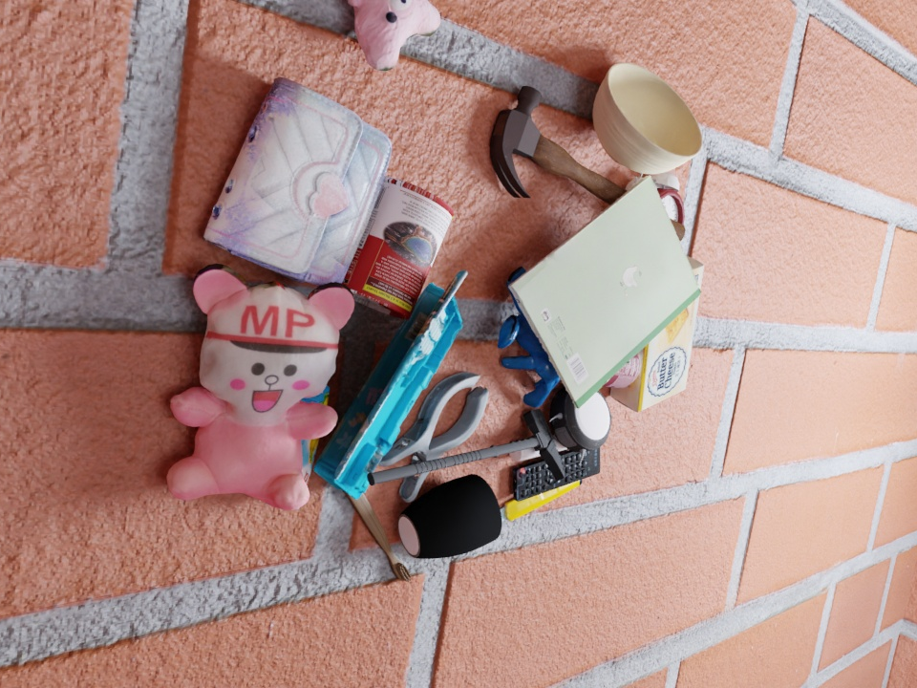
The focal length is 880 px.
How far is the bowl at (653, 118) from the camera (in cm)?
109.5
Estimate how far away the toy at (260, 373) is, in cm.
78.0
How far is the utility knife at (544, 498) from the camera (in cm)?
117.8
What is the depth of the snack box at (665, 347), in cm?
122.1
